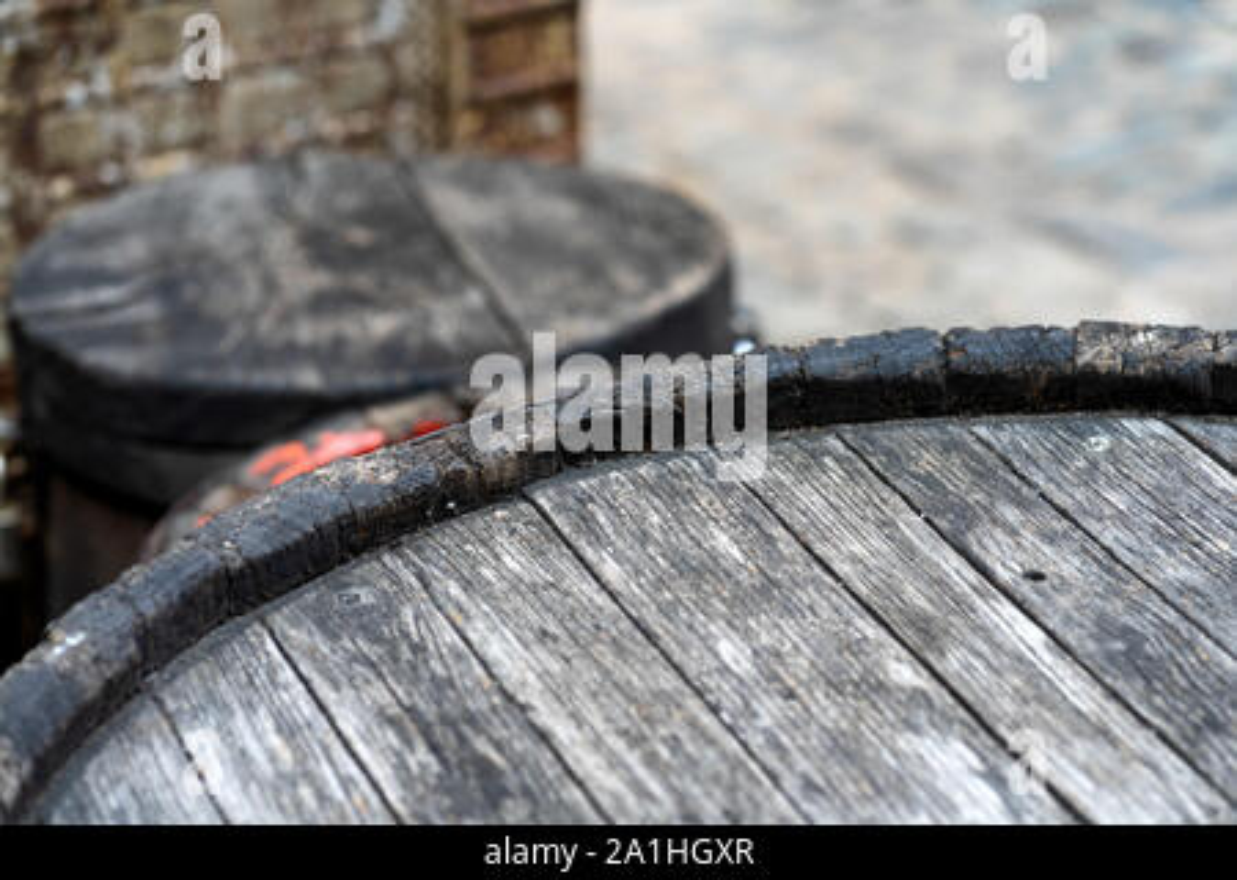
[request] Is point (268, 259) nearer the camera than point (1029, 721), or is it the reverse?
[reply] point (1029, 721)
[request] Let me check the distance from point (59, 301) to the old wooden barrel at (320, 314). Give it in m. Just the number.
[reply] 0.22
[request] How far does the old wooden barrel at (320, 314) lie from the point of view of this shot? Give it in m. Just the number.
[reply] 2.18
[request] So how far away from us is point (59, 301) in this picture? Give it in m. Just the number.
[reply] 2.26
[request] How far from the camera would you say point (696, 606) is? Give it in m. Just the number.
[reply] 1.33
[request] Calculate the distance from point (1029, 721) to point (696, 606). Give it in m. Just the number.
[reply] 0.16
